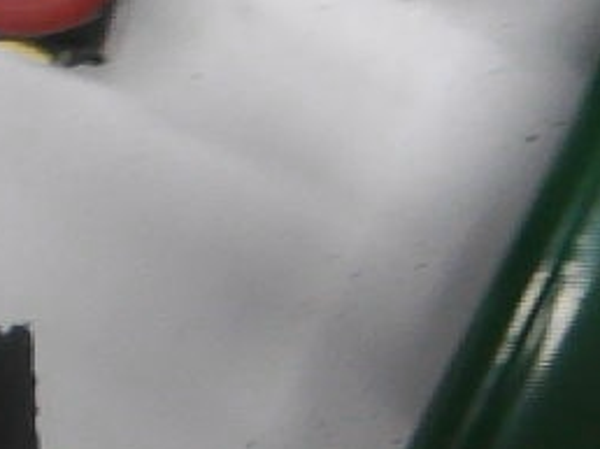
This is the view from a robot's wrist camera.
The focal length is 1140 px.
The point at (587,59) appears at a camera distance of 288 millimetres.
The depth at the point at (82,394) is 285 millimetres.
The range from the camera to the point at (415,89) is 285 millimetres.
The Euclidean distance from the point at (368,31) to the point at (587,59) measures 57 millimetres.
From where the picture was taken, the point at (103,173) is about 281 millimetres away.
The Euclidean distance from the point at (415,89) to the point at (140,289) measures 84 millimetres.
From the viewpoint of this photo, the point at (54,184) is 280 millimetres away.
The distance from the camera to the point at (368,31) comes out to 283 millimetres.
